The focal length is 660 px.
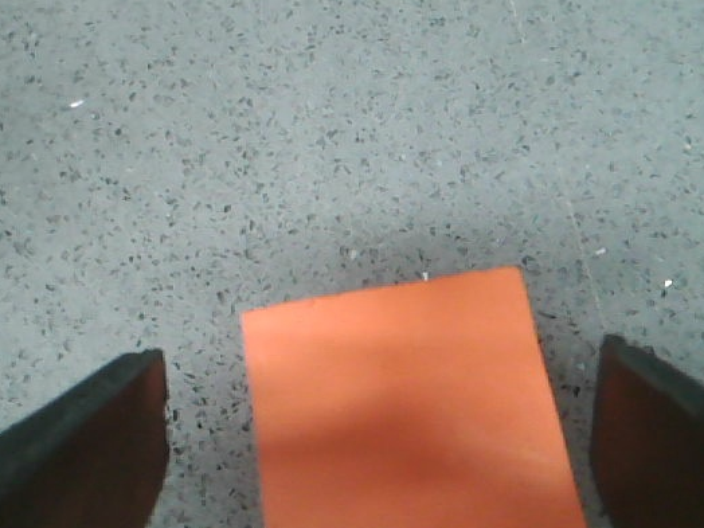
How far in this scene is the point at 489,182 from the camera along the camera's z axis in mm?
212

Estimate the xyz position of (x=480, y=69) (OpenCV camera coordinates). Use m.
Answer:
(0.045, -0.068, 0.228)

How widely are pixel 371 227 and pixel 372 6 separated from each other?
0.088 m

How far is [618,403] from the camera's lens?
0.099m

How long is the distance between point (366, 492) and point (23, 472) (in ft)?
0.216

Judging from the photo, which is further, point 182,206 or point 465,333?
point 182,206

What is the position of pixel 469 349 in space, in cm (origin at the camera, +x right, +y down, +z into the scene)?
(2.4, 1.7, 13.2)

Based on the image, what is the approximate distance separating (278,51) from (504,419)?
0.156 metres

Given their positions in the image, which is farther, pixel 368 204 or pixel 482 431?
pixel 368 204

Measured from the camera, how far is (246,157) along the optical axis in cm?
21.5

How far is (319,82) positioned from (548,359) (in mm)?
118

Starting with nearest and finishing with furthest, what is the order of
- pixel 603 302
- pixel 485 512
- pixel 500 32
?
1. pixel 485 512
2. pixel 603 302
3. pixel 500 32

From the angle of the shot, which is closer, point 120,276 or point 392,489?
point 392,489

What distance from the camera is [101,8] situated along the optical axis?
236 millimetres

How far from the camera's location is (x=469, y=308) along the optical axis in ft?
0.442

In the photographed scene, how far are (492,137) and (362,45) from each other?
57 millimetres

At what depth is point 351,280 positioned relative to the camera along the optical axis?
20.0 centimetres

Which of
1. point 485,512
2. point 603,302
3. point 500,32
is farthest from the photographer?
point 500,32

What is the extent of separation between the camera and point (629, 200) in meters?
0.210

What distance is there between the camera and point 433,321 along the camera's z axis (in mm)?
133

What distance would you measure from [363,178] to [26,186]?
106 mm

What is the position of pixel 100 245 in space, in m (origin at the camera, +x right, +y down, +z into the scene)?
(-0.076, -0.006, 0.204)

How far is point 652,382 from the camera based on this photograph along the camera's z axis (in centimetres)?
9.0
